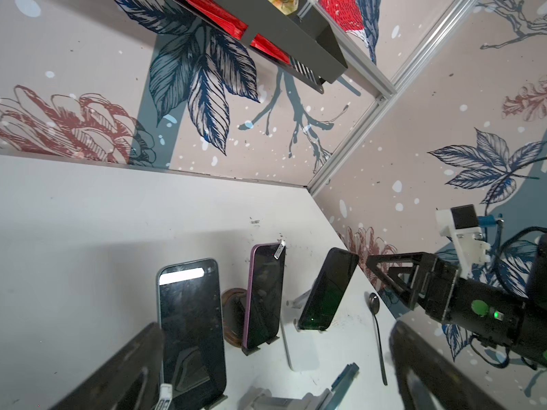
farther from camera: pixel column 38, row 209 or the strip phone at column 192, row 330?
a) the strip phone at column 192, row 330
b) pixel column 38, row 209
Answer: b
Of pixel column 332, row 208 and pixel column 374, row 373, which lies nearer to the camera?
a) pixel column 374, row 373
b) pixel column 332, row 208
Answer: a
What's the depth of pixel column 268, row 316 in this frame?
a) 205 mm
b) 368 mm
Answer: b
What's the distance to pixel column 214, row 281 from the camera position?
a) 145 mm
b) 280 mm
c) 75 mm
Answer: b
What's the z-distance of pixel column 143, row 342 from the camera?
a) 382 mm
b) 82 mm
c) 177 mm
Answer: b
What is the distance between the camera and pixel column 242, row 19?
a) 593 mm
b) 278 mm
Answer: b
